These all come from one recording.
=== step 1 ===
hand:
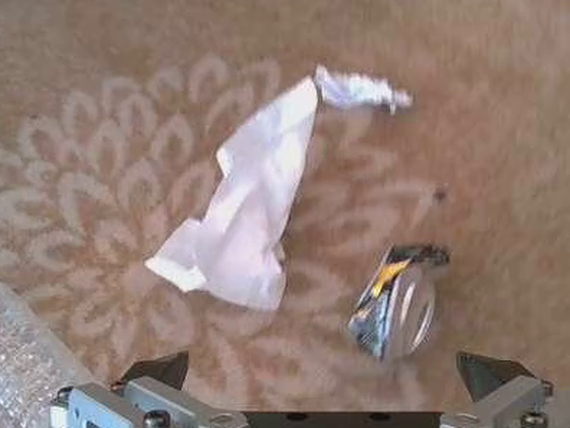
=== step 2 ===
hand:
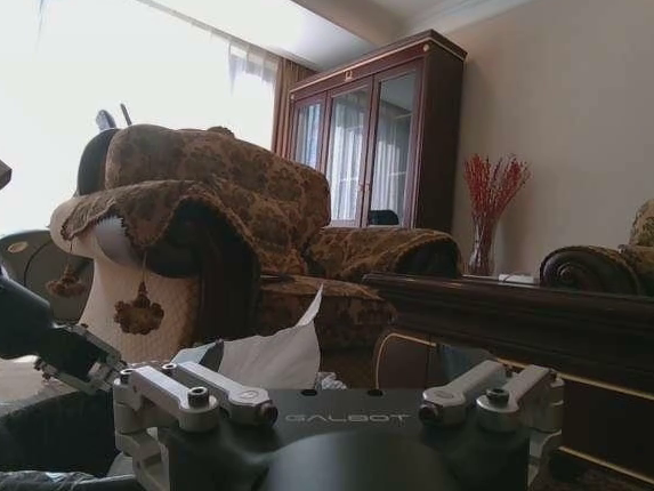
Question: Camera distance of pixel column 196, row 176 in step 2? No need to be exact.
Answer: Roughly 162 cm from the viewpoint.

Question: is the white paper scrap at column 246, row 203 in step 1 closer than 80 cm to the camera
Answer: yes

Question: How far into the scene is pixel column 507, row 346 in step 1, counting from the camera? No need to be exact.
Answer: I'd estimate 36 cm.

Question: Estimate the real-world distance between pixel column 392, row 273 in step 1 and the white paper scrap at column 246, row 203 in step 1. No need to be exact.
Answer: ~11 cm

